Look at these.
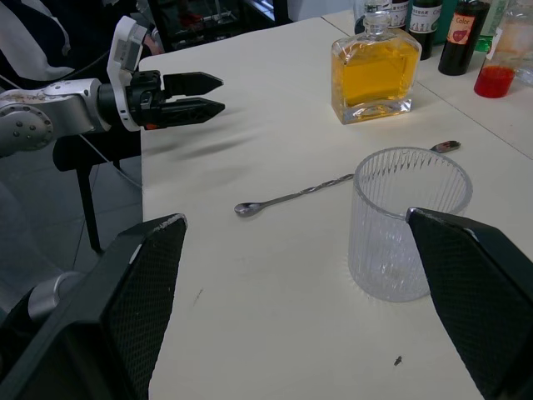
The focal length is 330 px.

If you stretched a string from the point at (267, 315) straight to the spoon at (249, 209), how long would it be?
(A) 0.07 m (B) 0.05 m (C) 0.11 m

C

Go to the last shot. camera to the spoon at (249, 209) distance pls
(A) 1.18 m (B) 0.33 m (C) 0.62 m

B

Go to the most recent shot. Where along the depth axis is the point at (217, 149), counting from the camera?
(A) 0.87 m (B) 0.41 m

B

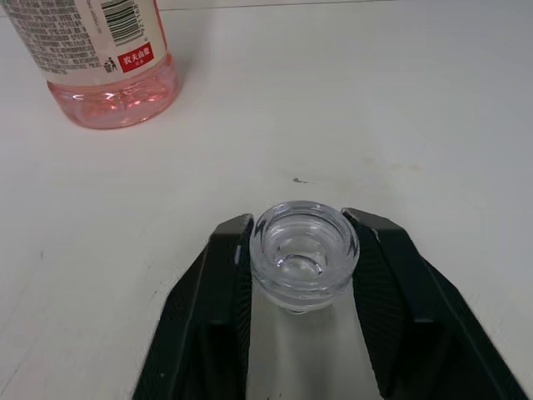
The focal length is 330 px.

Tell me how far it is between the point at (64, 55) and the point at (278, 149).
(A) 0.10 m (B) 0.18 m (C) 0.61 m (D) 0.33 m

A

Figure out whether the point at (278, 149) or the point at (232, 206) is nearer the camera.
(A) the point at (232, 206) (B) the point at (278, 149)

A

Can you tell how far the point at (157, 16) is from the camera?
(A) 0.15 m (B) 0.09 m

A

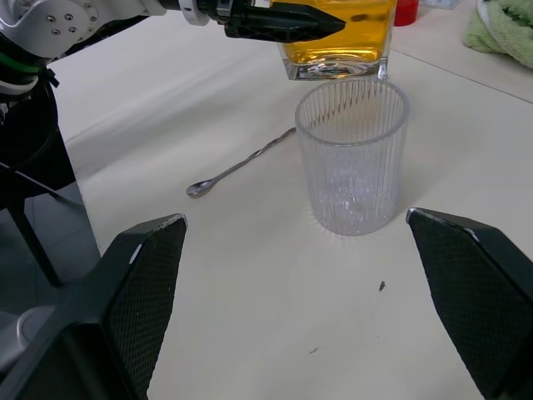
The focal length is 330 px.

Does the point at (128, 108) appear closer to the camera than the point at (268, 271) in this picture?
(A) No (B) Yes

A

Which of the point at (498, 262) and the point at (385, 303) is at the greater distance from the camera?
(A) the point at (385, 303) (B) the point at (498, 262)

A

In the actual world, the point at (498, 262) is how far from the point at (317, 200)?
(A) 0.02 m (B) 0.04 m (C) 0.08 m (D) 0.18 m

D

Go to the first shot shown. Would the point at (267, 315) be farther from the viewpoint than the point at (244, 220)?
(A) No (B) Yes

A

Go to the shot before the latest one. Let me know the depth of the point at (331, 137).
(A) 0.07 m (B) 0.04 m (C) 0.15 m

C

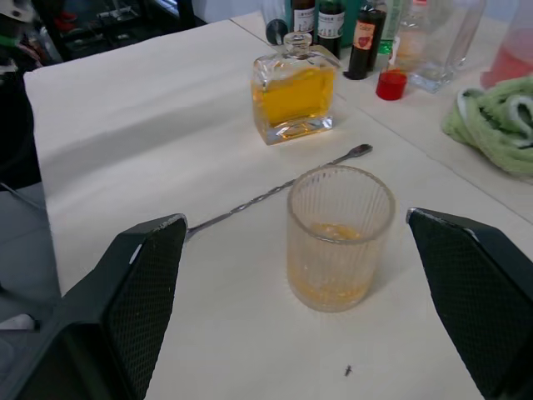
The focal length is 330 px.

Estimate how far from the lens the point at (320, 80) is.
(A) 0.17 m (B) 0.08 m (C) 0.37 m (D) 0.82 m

C

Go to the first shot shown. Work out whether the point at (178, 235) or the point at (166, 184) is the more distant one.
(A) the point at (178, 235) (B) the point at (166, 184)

B

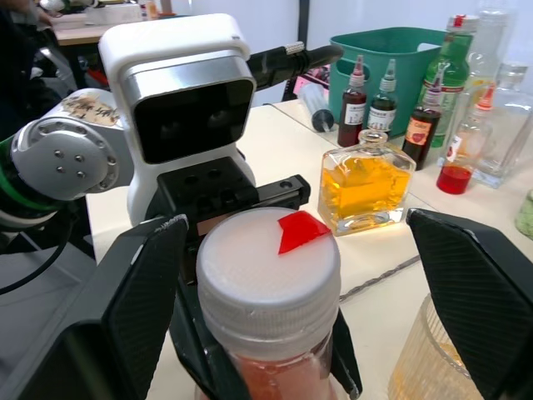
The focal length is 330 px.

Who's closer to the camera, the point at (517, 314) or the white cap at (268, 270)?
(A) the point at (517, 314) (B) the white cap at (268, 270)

A

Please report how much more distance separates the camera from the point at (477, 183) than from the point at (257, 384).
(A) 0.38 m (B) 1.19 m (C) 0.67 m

A

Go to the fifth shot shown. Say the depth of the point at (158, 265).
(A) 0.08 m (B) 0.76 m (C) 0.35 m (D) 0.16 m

A

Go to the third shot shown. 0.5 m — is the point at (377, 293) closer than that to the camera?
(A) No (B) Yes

B

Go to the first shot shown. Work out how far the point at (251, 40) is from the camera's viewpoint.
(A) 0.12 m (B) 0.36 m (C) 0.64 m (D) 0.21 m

C

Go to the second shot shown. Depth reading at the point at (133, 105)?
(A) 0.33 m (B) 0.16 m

B

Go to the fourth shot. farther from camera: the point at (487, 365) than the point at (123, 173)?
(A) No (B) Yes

A

